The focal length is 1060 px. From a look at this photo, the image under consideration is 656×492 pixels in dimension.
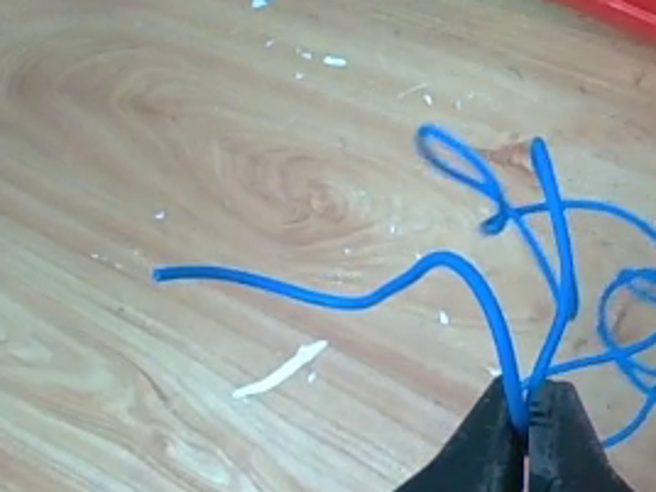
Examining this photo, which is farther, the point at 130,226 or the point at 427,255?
the point at 130,226

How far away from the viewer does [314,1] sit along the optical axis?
380 mm

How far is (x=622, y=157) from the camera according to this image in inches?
12.50

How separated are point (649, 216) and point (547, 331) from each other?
0.154 feet

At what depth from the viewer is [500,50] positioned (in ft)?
1.13

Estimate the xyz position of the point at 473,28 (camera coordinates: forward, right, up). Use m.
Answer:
(0.352, 0.049, 0.073)

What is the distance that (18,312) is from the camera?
390 millimetres

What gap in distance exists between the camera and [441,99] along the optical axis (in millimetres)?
349

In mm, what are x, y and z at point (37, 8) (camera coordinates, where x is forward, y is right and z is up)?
(428, -104, 88)

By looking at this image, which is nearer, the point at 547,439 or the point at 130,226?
the point at 547,439

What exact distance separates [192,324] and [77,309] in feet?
0.14

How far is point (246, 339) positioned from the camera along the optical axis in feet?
1.16

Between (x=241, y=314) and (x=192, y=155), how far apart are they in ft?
0.20

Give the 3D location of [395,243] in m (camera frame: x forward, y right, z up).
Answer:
(0.341, 0.022, 0.001)

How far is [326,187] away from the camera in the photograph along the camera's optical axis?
14.03 inches

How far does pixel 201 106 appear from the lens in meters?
0.39

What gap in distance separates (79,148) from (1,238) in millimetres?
41

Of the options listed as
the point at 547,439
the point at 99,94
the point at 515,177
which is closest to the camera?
the point at 547,439

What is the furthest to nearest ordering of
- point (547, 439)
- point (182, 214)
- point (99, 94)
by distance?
point (99, 94)
point (182, 214)
point (547, 439)

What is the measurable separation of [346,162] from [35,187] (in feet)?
0.38

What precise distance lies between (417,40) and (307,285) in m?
0.09

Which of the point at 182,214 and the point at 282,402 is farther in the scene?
the point at 182,214

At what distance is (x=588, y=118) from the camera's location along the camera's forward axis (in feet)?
1.07
